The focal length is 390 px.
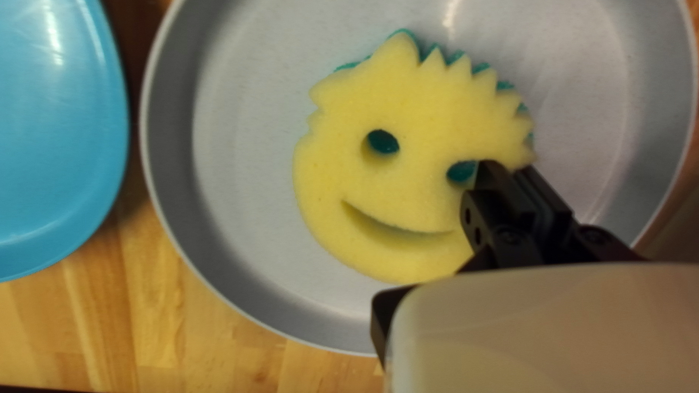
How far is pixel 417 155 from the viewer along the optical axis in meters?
0.153

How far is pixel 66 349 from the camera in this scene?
27.4cm

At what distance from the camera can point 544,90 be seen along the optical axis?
7.20 inches

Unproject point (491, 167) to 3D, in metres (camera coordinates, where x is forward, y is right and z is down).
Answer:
(0.141, 0.053, -0.010)

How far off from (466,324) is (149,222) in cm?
19.9

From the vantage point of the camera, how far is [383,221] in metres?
0.166

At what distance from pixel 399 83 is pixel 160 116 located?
102 mm

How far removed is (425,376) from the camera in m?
0.063

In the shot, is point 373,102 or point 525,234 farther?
point 373,102

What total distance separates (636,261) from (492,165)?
0.181ft

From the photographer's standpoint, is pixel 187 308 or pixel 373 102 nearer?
pixel 373 102

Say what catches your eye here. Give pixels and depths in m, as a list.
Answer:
- grey plate (244, 167): 0.198 m

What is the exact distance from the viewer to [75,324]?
0.853ft

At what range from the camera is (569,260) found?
0.111 metres

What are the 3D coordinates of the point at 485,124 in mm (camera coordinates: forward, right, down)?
(145, 53, -27)

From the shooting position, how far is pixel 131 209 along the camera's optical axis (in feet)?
0.699

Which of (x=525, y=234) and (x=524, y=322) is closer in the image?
(x=524, y=322)
